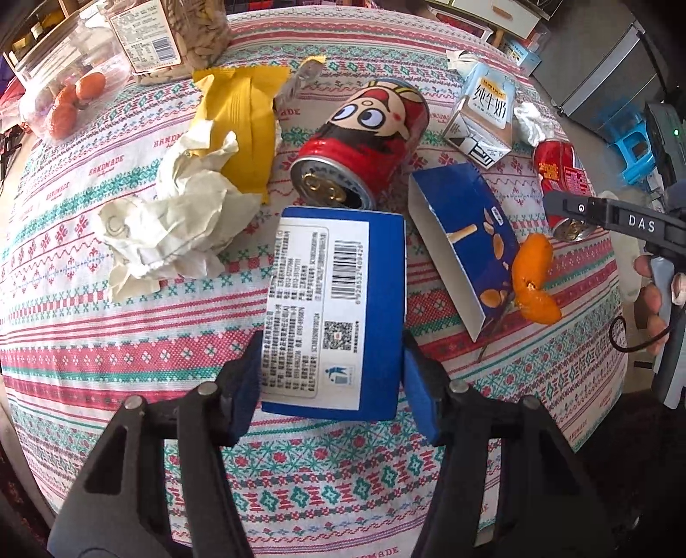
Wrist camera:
Operator: Estimate the camera's range to pixel (245, 465). Roughly is fine.
Robot: Depth: 107 mm.
Operator: From where this photo was taken, how far away is pixel (435, 128)? Roughly is fine.
Robot: Pixel (435, 128) sits about 178 mm away.
Operator: Which is farther away in this picture, pixel (221, 292) or pixel (311, 276)?
Robot: Pixel (221, 292), it's more distant.
Operator: What distance separates pixel (305, 383) from the camera? Roughly is fine.
Robot: 95 mm or so.
Operator: At what distance from the camera does pixel (417, 359) appear? Roughly is fine.
Robot: Around 90 mm.
Operator: How far does the camera sit from pixel (348, 82)? Roughly is fine.
Robot: About 179 mm from the camera.
